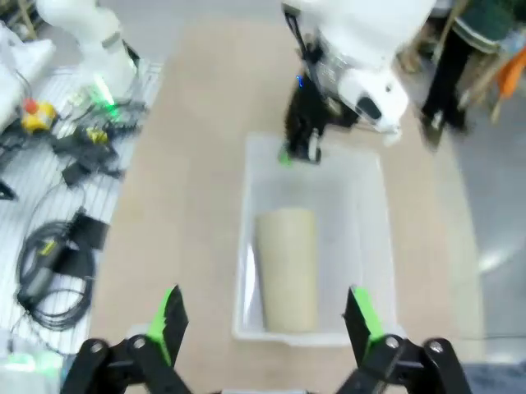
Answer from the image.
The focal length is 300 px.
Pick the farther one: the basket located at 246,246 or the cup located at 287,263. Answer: The basket.
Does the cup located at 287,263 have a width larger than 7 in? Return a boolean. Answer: False
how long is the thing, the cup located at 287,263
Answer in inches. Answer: 6.3 in.
